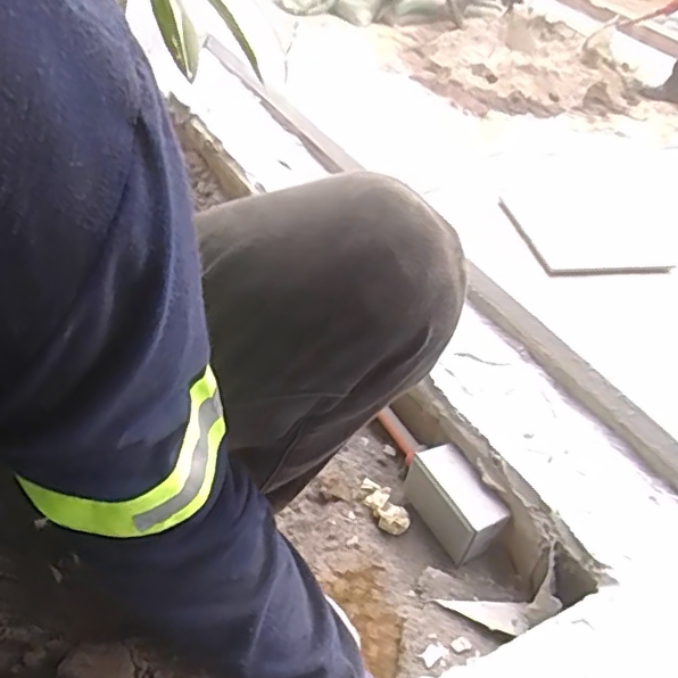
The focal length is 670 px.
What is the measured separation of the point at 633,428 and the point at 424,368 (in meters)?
0.505

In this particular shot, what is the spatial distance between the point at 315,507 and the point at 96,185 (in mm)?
693

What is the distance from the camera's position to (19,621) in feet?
1.924

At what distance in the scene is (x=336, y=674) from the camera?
413mm

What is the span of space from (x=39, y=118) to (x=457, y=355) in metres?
0.766

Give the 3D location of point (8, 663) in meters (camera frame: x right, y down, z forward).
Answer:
(-0.309, 0.304, 0.572)

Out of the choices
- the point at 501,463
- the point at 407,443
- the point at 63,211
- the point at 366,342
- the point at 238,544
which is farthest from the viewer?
the point at 407,443

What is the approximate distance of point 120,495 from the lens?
0.878ft

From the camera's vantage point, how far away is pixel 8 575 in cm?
59.6

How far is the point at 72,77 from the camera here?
0.149 meters

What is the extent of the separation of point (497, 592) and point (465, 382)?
251mm

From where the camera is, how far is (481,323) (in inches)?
37.12

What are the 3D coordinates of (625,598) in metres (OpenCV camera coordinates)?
(0.276, 0.252, 0.639)

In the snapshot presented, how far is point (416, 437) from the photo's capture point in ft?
2.827

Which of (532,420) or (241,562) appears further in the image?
(532,420)

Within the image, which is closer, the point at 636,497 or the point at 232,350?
the point at 232,350

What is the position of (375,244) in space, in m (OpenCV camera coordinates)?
(0.017, -0.044, 0.327)

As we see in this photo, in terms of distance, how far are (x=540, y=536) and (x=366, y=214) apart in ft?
1.633

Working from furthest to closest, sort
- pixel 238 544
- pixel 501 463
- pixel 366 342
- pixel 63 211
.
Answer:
1. pixel 501 463
2. pixel 238 544
3. pixel 366 342
4. pixel 63 211

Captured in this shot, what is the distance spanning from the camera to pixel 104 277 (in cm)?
16.4

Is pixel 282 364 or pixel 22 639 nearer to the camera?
pixel 282 364

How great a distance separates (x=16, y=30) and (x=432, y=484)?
68.6 cm

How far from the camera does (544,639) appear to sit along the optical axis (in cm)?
60.0
